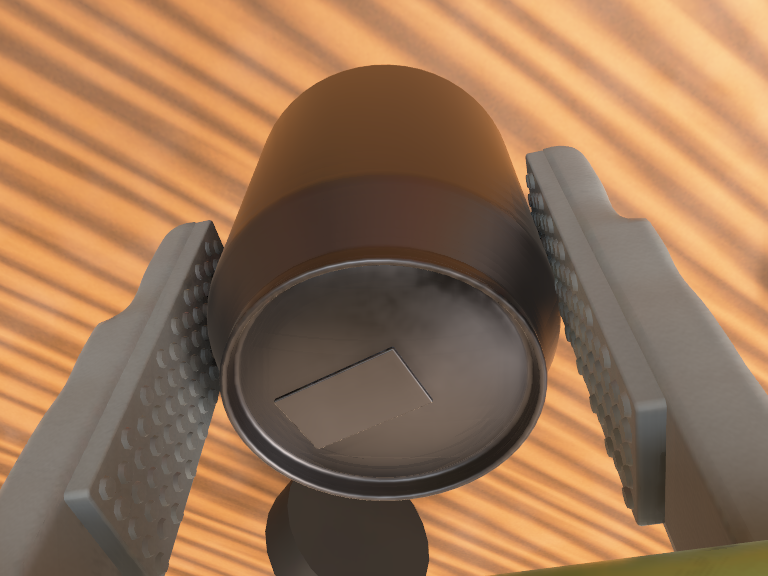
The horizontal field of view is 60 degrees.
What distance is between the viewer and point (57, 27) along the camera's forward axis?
259mm

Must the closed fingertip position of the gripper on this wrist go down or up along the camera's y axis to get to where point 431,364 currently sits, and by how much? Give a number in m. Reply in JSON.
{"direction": "down", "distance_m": 0.029}

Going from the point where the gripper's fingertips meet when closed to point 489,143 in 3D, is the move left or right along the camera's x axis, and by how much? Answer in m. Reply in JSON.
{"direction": "right", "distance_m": 0.024}

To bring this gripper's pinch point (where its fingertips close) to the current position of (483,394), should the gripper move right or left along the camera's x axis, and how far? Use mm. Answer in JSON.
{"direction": "right", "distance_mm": 19}

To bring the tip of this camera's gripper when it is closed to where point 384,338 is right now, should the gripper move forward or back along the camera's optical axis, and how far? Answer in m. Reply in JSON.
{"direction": "back", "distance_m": 0.038}

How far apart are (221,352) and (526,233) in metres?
0.056

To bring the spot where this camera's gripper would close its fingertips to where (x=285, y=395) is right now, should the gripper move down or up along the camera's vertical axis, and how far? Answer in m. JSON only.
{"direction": "down", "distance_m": 0.034}

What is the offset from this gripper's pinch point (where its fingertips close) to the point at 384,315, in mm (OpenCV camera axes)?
(2, 20, -41)

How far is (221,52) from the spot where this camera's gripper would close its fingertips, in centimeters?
15.5

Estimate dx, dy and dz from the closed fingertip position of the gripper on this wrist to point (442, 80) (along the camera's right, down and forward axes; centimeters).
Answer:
(1.5, -3.3, 0.9)

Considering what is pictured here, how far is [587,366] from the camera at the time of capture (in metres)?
0.100

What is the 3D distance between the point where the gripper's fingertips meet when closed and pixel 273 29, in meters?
0.148

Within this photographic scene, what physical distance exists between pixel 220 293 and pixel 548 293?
56mm

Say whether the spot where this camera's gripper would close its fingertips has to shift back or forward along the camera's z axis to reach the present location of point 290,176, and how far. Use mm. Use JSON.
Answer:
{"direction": "back", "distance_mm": 31}

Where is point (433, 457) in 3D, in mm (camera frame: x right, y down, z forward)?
(9, 32, 123)

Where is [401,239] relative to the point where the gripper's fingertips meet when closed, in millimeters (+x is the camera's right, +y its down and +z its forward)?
(4, 8, -46)

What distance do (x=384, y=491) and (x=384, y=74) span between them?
9.0 centimetres

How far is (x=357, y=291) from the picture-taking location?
0.102 metres

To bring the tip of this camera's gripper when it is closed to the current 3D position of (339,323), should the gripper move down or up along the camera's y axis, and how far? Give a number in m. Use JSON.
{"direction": "down", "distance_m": 0.021}

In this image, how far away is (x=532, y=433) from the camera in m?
0.384
